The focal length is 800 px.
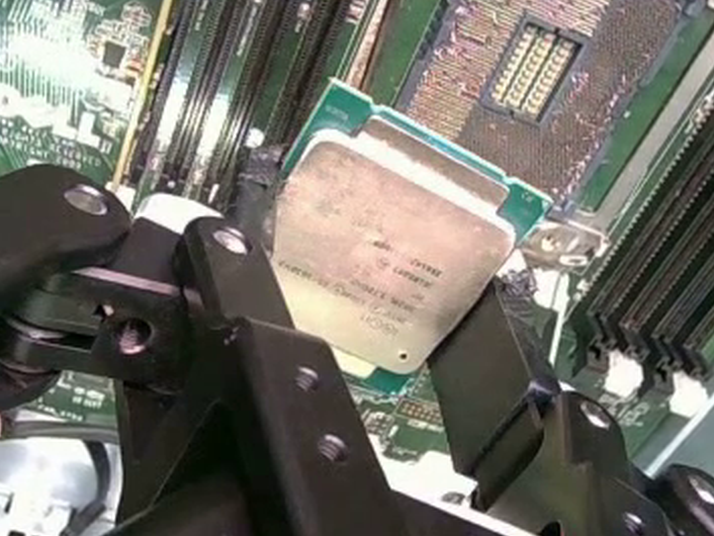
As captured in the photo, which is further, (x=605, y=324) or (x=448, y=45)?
(x=605, y=324)

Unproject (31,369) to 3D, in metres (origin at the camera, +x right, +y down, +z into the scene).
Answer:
(-0.044, 0.014, 0.105)

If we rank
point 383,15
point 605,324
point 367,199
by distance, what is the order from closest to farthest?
1. point 367,199
2. point 383,15
3. point 605,324

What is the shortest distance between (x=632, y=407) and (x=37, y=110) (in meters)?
0.182

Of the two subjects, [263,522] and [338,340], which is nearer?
[263,522]

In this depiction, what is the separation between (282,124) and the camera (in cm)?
18.3

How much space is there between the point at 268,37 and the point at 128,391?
91mm

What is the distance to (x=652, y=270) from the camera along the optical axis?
0.211 meters

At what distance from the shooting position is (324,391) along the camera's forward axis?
0.288 feet

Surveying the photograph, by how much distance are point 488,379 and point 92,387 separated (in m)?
0.133

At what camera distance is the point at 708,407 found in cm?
22.9

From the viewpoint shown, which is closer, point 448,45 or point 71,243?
point 71,243

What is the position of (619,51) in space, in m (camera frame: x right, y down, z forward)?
(0.057, -0.047, 0.179)

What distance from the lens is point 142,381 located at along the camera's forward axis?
0.111m

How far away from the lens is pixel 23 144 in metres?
0.186

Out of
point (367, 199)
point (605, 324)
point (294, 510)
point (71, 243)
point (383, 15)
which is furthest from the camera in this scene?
point (605, 324)

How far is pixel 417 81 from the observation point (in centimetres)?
18.0

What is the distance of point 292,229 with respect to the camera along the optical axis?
14.4 cm

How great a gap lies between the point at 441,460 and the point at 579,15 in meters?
0.135

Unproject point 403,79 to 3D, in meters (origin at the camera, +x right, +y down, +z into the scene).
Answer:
(0.010, -0.042, 0.180)

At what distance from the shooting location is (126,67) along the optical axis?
178 millimetres

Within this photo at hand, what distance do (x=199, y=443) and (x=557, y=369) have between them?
0.513 ft

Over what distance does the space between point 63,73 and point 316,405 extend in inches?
4.96
